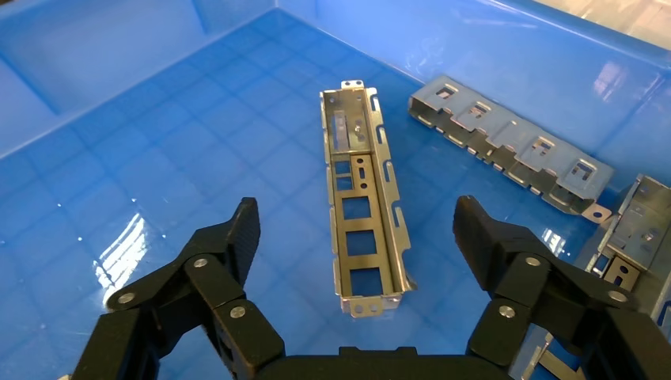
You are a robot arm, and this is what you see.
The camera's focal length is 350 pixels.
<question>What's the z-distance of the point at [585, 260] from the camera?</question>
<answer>16.1 cm</answer>
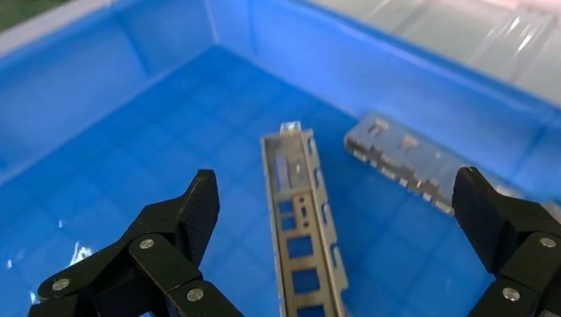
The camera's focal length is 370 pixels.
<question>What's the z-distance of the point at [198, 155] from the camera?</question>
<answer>28.0 cm</answer>
